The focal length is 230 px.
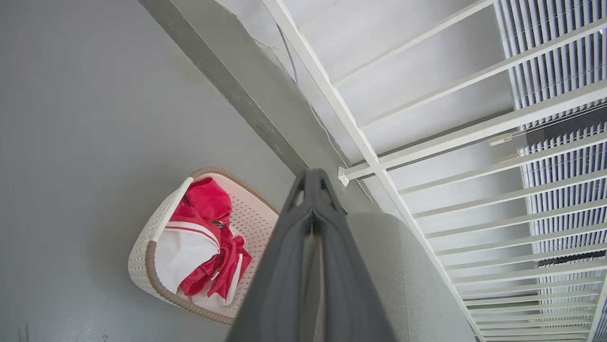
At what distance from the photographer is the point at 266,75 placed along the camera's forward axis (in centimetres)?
80.5

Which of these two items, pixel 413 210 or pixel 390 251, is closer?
pixel 390 251

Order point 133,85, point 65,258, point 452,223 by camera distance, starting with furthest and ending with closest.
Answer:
point 452,223
point 133,85
point 65,258

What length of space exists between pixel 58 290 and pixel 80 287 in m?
0.026

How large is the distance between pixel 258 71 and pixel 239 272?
60.8cm

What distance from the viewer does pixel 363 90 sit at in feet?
3.304

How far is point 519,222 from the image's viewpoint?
948 millimetres

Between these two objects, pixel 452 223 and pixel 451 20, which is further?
pixel 452 223

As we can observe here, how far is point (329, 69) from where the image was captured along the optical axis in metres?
0.975

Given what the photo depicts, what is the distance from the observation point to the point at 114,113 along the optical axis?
0.437 m

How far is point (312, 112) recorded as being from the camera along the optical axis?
3.354ft

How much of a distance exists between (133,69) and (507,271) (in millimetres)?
1746

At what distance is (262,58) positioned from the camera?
0.823m

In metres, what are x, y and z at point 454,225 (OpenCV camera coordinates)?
(0.763, 0.312, 1.133)

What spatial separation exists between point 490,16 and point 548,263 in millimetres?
1154

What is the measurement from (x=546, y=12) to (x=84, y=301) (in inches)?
44.54

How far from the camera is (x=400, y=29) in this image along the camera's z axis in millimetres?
828

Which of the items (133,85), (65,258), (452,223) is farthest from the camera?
(452,223)

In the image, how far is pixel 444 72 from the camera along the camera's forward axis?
0.888 meters

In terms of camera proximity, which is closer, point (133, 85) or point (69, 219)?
point (69, 219)

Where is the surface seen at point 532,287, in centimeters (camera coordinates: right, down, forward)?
(122.9, 66.6, 114.8)

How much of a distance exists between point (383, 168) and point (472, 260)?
2.428 feet

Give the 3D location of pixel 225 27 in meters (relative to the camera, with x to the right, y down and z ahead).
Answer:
(-0.235, -0.415, 0.698)
